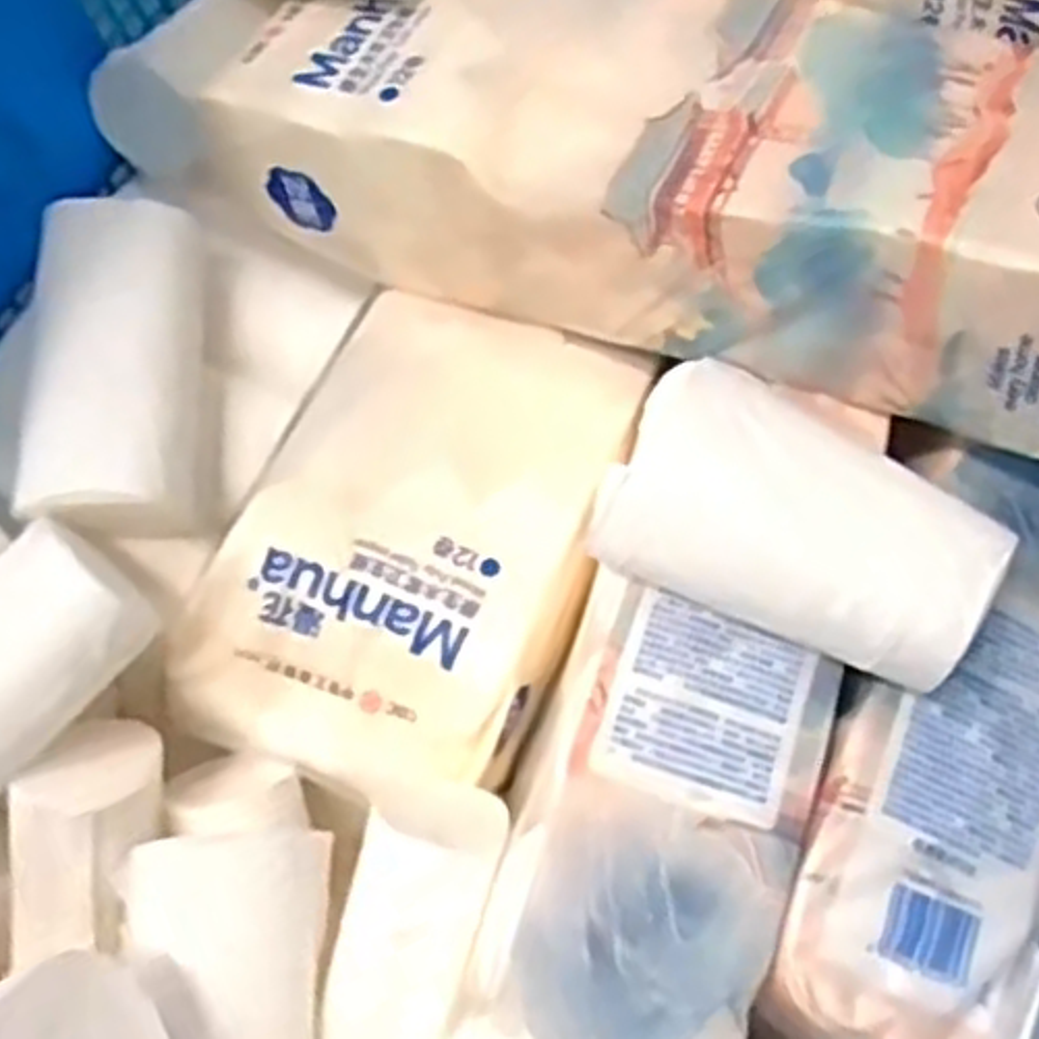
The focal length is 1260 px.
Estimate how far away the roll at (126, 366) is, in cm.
51.6
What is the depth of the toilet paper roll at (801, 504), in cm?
45.0
